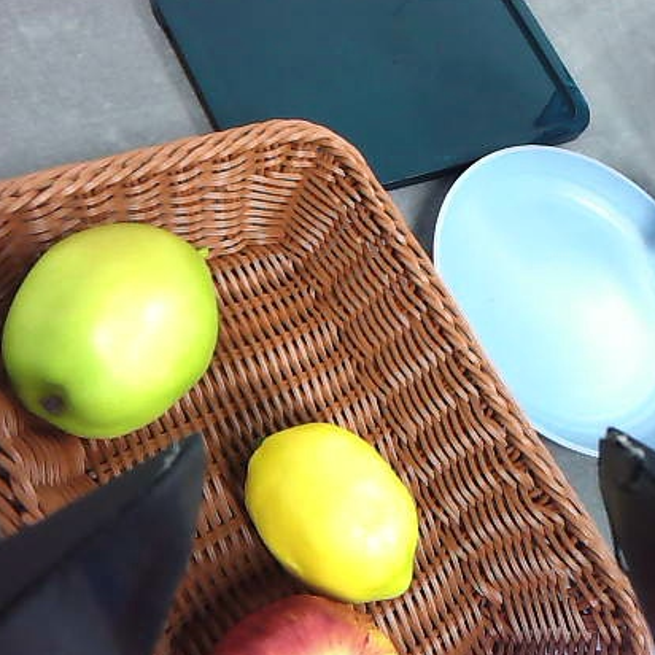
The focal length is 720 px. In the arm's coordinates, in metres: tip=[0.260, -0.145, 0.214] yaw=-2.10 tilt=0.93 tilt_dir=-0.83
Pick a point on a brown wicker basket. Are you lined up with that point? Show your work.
Brown wicker basket: pixel (407, 390)
Going straight down, the gripper lands at: (229, 602)
Gap right in the image ≈ 0.070 m
Gap up in the image ≈ 0.094 m
Image right, in the arm's axes = (cos(yaw), sin(yaw)) = (cos(-2.10), sin(-2.10)) = (-0.505, -0.863)
Image up, in the arm's axes = (-sin(yaw), cos(yaw)) = (0.863, -0.505)
Move = gap right × image right + gap up × image up = 0.070 × (-0.505, -0.863) + 0.094 × (0.863, -0.505) = (0.046, -0.108) m
Goal = tip + move = (0.260, -0.145) + (0.046, -0.108) = (0.306, -0.253) m
Length of the move = √(0.046² + (-0.108)²) = 0.117 m
Lined up (within 0.02 m)? 0.117 ≥ 0.02, so no
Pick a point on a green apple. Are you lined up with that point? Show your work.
Green apple: pixel (112, 328)
Going straight down, the gripper lands at: (229, 602)
Gap right in the image ≈ -0.061 m
Gap up in the image ≈ 0.077 m
Image right, in the arm's axes = (cos(yaw), sin(yaw)) = (cos(-2.10), sin(-2.10)) = (-0.505, -0.863)
Image up, in the arm's axes = (-sin(yaw), cos(yaw)) = (0.863, -0.505)
Move = gap right × image right + gap up × image up = -0.061 × (-0.505, -0.863) + 0.077 × (0.863, -0.505) = (0.097, 0.014) m
Goal = tip + move = (0.260, -0.145) + (0.097, 0.014) = (0.357, -0.131) m
Length of the move = √(0.097² + 0.014²) = 0.098 m
Lined up (within 0.02 m)? 0.098 ≥ 0.02, so no
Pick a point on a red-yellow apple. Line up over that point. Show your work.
Red-yellow apple: pixel (302, 651)
Going straight down, the gripper lands at: (229, 602)
Gap right in the image ≈ 0.019 m
Gap up in the image ≈ -0.021 m
Image right, in the arm's axes = (cos(yaw), sin(yaw)) = (cos(-2.10), sin(-2.10)) = (-0.505, -0.863)
Image up, in the arm's axes = (-sin(yaw), cos(yaw)) = (0.863, -0.505)
Move = gap right × image right + gap up × image up = 0.019 × (-0.505, -0.863) + (-0.021) × (0.863, -0.505) = (-0.028, -0.006) m
Goal = tip + move = (0.260, -0.145) + (-0.028, -0.006) = (0.232, -0.151) m
Length of the move = √((-0.028)² + (-0.006)²) = 0.029 m
Lined up to begin with (within 0.02 m)? 0.029 ≥ 0.02, so no
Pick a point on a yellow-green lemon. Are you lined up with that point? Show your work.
Yellow-green lemon: pixel (329, 511)
Going straight down, the gripper lands at: (229, 602)
Gap right in the image ≈ 0.025 m
Gap up in the image ≈ 0.025 m
Image right, in the arm's axes = (cos(yaw), sin(yaw)) = (cos(-2.10), sin(-2.10)) = (-0.505, -0.863)
Image up, in the arm's axes = (-sin(yaw), cos(yaw)) = (0.863, -0.505)
Move = gap right × image right + gap up × image up = 0.025 × (-0.505, -0.863) + 0.025 × (0.863, -0.505) = (0.009, -0.034) m
Goal = tip + move = (0.260, -0.145) + (0.009, -0.034) = (0.269, -0.179) m
Length of the move = √(0.009² + (-0.034)²) = 0.035 m
Lined up (within 0.02 m)? 0.035 ≥ 0.02, so no
